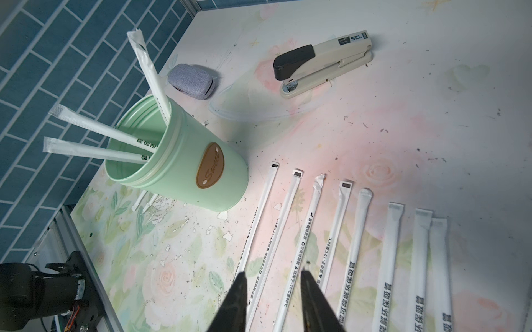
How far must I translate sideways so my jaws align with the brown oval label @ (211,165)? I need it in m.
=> 0.074 m to the left to line up with the brown oval label @ (211,165).
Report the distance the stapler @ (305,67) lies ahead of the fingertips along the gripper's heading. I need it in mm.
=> About 270 mm.
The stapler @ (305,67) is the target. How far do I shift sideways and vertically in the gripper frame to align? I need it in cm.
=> To center the stapler @ (305,67) on the tool axis, the gripper moves 5.6 cm to the right and 9.4 cm up.
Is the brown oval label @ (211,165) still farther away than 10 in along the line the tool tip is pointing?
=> no
